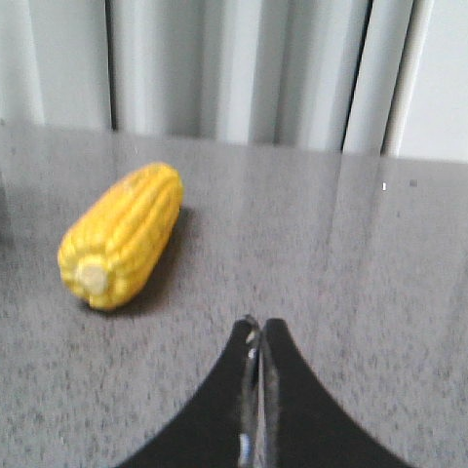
Query: what depth is the corn at
Tell me briefly.
Result: Somewhere near 25.0 cm.
Query: How far do I shift left or right to line up with the corn? Tell me briefly.
Result: 7.7 cm to the left, more or less.
